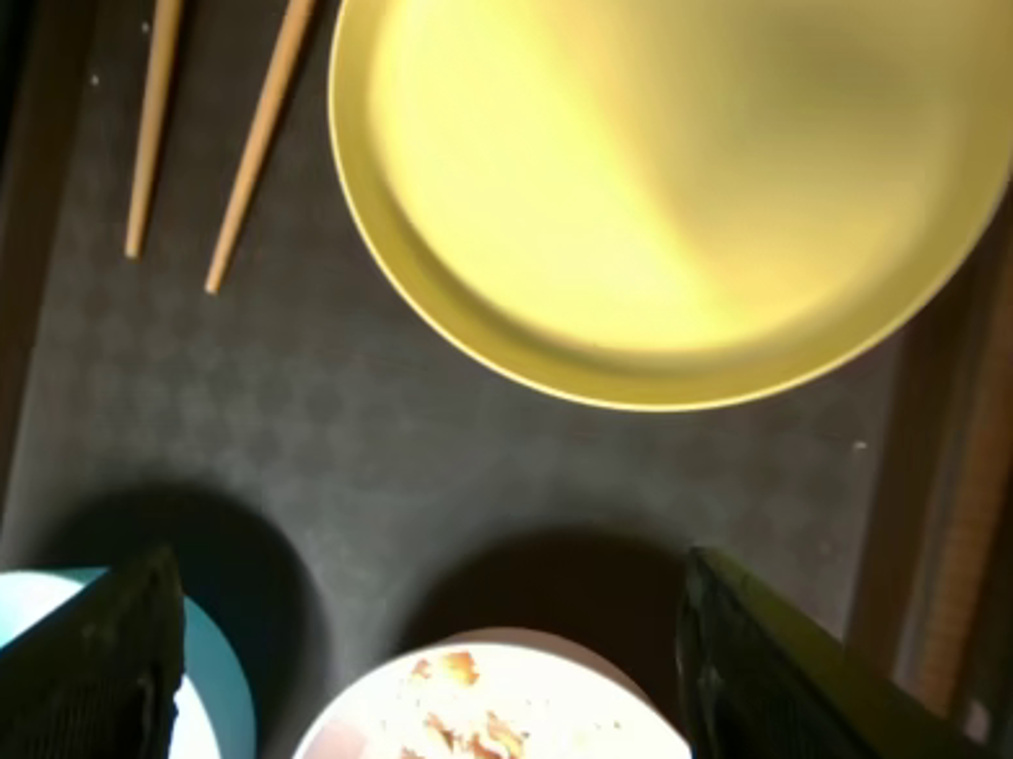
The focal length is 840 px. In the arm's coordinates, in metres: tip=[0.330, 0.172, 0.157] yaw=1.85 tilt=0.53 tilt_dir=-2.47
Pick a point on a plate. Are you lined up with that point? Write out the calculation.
Plate: at (682, 55)
Going straight down, the gripper lands at: (542, 459)
Offset right in the image ≈ 0.042 m
Offset up in the image ≈ 0.120 m
Image right, in the arm's axes = (cos(yaw), sin(yaw)) = (cos(1.85), sin(1.85)) = (-0.276, 0.961)
Image up, in the arm's axes = (-sin(yaw), cos(yaw)) = (-0.961, -0.276)
Move = offset right · image right + offset up · image up = 0.042 · (-0.276, 0.961) + 0.120 · (-0.961, -0.276) = (-0.127, 0.007) m
Target = tip + move = (0.330, 0.172) + (-0.127, 0.007) = (0.203, 0.179) m
Length of the move = √((-0.127)² + 0.007²) = 0.127 m
Lined up (within 0.02 m)? 0.127 ≥ 0.02, so no
